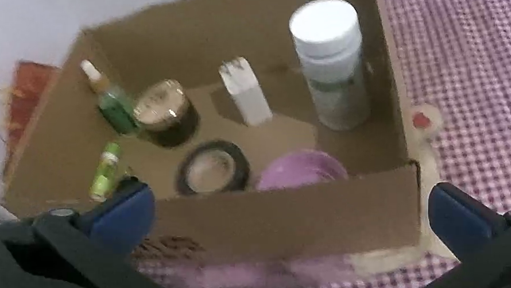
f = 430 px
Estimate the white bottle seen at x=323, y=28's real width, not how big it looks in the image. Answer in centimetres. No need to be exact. about 4 cm
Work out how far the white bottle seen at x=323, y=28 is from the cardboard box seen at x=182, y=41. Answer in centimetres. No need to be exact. about 17 cm
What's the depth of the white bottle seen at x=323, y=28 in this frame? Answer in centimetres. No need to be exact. about 30 cm
